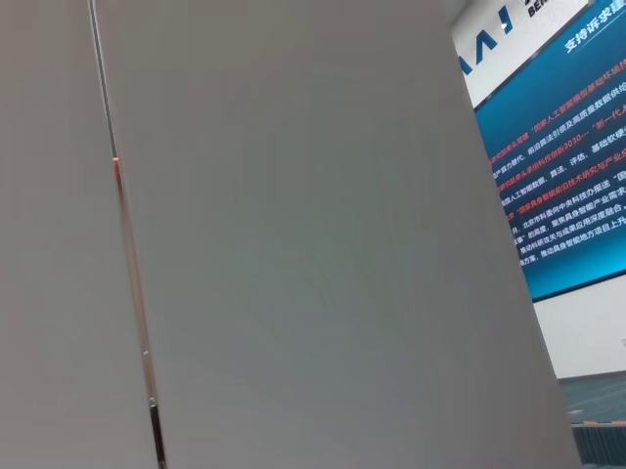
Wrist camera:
Checking: how far is the point at (300, 120) from my camera right now?
1) 54 cm
2) 30 cm
3) 16 cm
1)
Checking: how far is the point at (558, 408) from my camera right now?
1) 119 cm
2) 61 cm
2)
Checking: how far is the point at (115, 285) from my camera right now?
1) 75 cm
2) 43 cm
2)
